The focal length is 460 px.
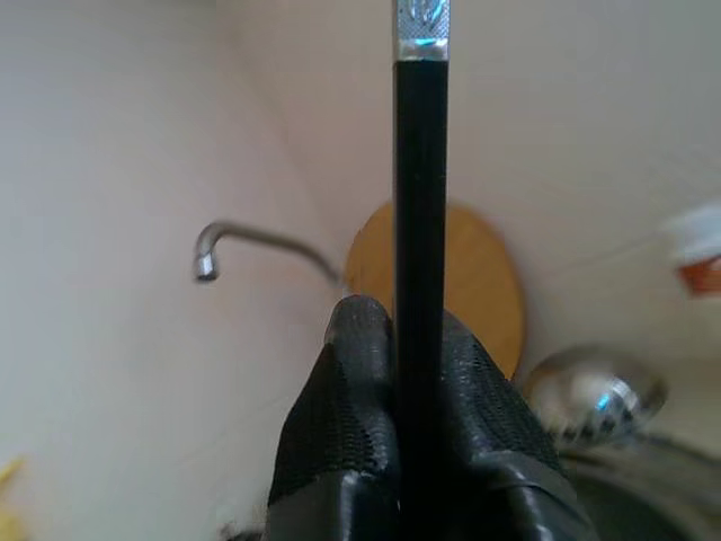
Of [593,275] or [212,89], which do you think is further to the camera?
[212,89]

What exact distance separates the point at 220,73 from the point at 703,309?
31.39 inches

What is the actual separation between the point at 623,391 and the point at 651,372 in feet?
0.13

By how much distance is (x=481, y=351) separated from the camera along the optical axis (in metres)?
0.07

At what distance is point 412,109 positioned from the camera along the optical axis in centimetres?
6.1

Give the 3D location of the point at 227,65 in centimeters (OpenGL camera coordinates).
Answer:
(-25.0, 36.7, -82.6)

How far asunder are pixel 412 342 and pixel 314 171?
2.474ft

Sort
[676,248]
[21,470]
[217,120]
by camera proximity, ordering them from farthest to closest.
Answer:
[217,120]
[21,470]
[676,248]

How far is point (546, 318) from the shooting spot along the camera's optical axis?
0.49 m

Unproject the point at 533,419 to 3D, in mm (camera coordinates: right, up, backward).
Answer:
(23, -21, -64)

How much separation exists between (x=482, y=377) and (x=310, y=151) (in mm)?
763

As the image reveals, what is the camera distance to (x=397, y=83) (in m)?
0.06

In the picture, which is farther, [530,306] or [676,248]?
[530,306]

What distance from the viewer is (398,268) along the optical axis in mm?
62

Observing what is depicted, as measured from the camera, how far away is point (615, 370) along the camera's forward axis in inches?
15.16

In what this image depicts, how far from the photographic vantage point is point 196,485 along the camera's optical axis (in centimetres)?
50.2

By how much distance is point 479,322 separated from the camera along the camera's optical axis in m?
0.51
